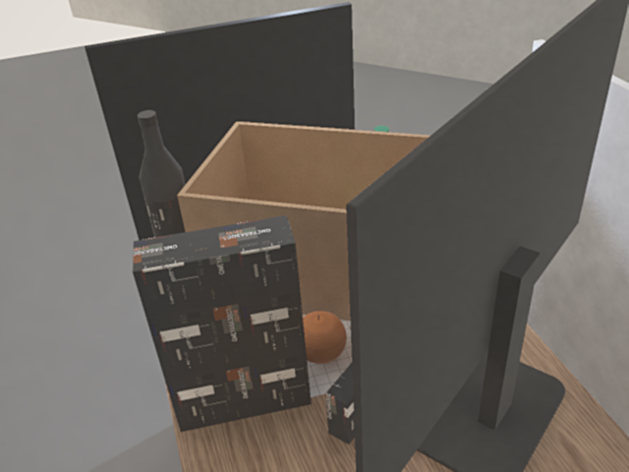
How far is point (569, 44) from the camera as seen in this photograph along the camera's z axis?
64.7 centimetres

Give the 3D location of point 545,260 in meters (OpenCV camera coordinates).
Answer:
(0.326, 0.034, 0.889)

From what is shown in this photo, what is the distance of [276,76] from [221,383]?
85.7 centimetres

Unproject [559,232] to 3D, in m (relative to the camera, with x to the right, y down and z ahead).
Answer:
(0.351, -0.005, 0.903)

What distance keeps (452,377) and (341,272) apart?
13.09 inches

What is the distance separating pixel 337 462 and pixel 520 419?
0.259 meters

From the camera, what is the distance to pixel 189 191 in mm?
1013

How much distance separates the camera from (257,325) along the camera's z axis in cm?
81.0

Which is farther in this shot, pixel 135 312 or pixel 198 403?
pixel 135 312

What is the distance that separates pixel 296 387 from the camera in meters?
0.894

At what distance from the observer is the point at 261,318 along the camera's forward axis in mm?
803

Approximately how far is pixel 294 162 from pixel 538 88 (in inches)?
25.38

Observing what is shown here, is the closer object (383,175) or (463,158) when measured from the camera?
(383,175)

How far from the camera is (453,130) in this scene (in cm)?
48.0

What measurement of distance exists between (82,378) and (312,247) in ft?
5.106

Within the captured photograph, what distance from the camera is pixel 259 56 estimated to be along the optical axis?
4.752 feet

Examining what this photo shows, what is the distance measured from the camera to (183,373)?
0.830 metres

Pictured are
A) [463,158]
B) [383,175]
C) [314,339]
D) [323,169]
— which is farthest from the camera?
[323,169]

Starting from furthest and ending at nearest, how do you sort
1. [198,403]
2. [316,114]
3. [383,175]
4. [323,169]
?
[316,114] → [323,169] → [198,403] → [383,175]

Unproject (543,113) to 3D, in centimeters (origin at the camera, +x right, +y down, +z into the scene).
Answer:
(23.6, -12.6, 65.1)

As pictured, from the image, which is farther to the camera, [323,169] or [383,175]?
[323,169]

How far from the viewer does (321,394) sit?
36.83 inches

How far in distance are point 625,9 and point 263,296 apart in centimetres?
57.6
